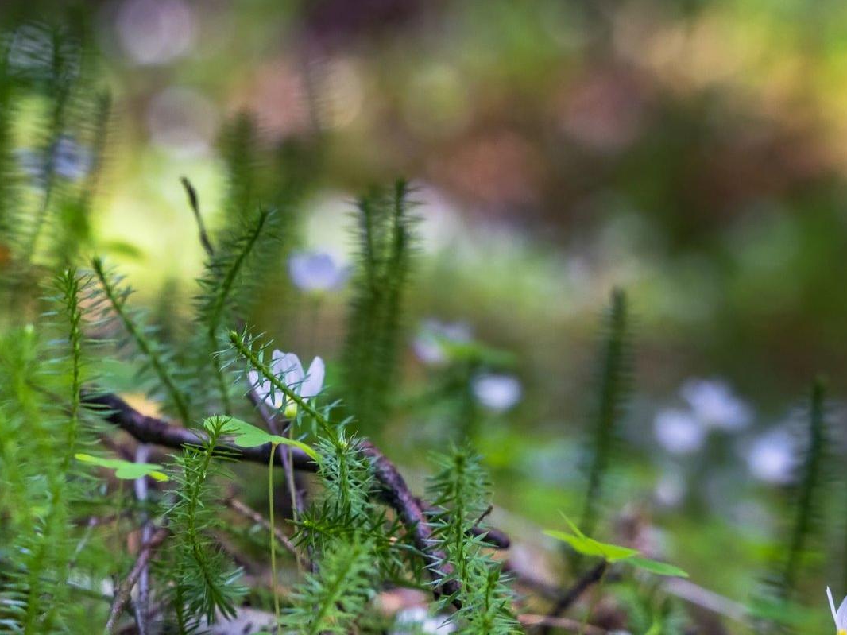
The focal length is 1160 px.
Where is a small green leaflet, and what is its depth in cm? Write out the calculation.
Location: (612, 551)
Endpoints: (546, 530), (688, 576)
Apparent size = √((688 − 546)² + (576 − 530)²) = 149 px
Real size ≈ 3.3 cm
Distance = focal length × real size ÷ apparent size = 1160 × 3.3 ÷ 149 = 25.7 cm
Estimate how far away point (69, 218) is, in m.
0.381
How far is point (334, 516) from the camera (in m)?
0.249
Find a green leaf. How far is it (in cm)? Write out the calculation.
Location: (253, 434)
Endpoints: (203, 420), (317, 452)
Apparent size = √((317 − 203)² + (452 − 420)²) = 118 px
Real size ≈ 2.5 cm
Distance = focal length × real size ÷ apparent size = 1160 × 2.5 ÷ 118 = 24.6 cm
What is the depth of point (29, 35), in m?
0.376
